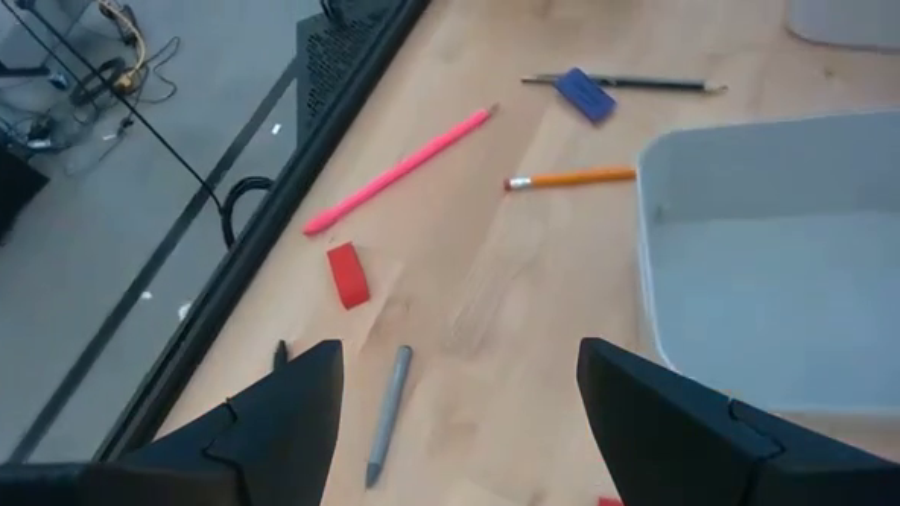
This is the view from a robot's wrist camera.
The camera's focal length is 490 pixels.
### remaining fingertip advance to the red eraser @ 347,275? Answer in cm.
The red eraser @ 347,275: 23.7 centimeters.

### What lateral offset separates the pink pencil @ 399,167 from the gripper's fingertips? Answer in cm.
2.7 centimeters to the left to line up with the pink pencil @ 399,167.

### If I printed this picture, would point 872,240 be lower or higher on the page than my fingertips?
Point 872,240 is higher in the picture.

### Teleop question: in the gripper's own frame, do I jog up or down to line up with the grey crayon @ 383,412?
To aim directly at the grey crayon @ 383,412, the end effector must shift, in its own frame, down.

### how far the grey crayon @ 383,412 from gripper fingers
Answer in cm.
The gap is 20.8 centimeters.

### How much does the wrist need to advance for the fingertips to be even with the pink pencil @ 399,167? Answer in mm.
Looks like 299 millimeters.

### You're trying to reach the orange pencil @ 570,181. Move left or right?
Looks like right.

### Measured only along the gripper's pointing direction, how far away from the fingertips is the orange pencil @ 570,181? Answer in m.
Estimated 0.254 meters.

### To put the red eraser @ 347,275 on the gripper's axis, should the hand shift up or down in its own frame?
To aim directly at the red eraser @ 347,275, the end effector must shift, in its own frame, down.

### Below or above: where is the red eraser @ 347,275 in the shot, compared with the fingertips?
The red eraser @ 347,275 appears above the fingertips in the shot.

